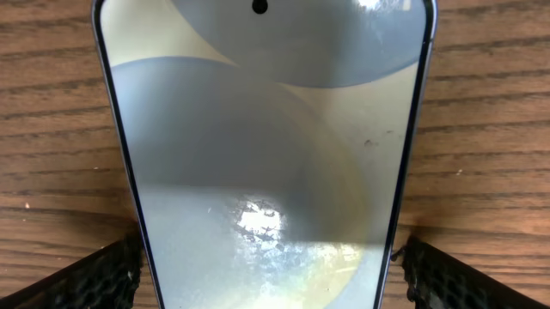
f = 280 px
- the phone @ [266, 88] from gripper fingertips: 5.7 cm
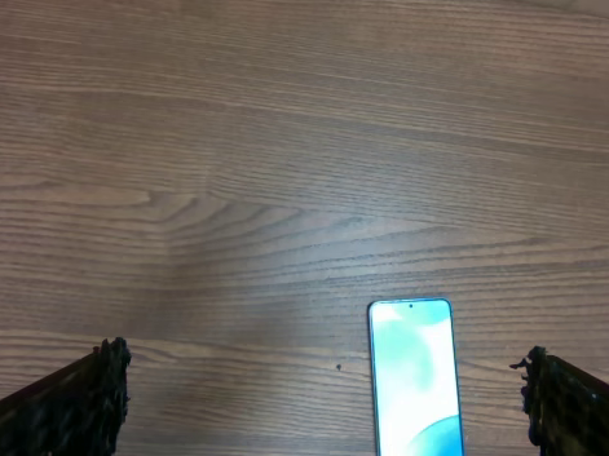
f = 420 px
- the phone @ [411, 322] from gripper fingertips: 28.8 cm
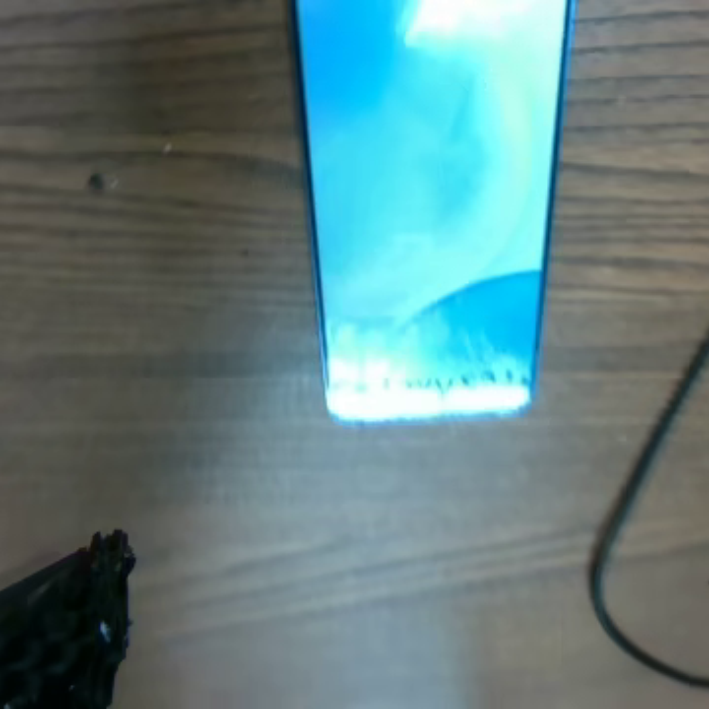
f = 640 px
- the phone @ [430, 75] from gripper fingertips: 13.7 cm
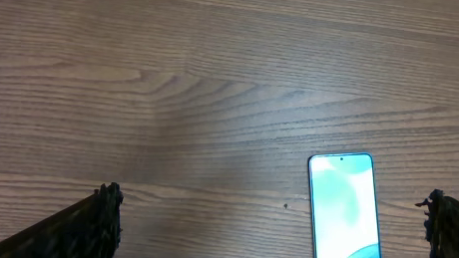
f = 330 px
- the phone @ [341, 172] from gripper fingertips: 28.9 cm
